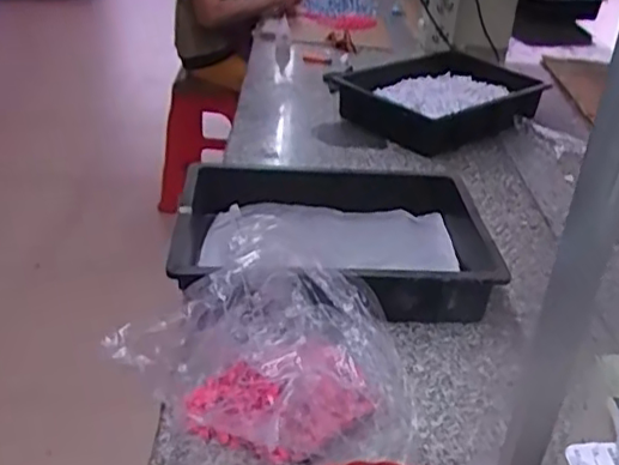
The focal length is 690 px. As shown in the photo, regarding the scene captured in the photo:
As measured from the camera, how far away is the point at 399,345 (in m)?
0.929

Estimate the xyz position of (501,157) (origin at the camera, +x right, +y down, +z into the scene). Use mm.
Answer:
(416, -163, 1471)

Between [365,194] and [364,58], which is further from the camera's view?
[364,58]

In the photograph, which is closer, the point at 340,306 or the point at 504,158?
the point at 340,306

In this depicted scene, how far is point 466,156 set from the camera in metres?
1.483

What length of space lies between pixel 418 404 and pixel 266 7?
220.2cm

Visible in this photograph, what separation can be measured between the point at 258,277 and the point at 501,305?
16.79 inches

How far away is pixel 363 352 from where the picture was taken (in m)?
0.783

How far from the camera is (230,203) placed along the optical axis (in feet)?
3.927

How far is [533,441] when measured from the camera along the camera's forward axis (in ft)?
2.196

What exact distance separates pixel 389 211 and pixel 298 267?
39.7 centimetres

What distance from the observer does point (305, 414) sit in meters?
0.752

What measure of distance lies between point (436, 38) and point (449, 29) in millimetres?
50

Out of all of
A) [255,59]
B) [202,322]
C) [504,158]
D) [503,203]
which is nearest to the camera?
[202,322]

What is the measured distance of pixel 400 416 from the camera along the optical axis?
770 millimetres

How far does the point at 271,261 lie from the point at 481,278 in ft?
1.025

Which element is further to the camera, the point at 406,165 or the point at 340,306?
the point at 406,165

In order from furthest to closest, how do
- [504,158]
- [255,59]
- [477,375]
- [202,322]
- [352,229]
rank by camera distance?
1. [255,59]
2. [504,158]
3. [352,229]
4. [477,375]
5. [202,322]

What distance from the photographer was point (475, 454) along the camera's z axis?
0.772m

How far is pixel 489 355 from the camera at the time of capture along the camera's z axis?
0.924 m

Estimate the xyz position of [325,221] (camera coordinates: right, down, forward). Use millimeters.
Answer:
(27, -19, 1179)

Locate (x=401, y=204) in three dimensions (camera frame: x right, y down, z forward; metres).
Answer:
(0.165, -0.050, 1.219)

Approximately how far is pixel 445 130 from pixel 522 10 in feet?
3.073
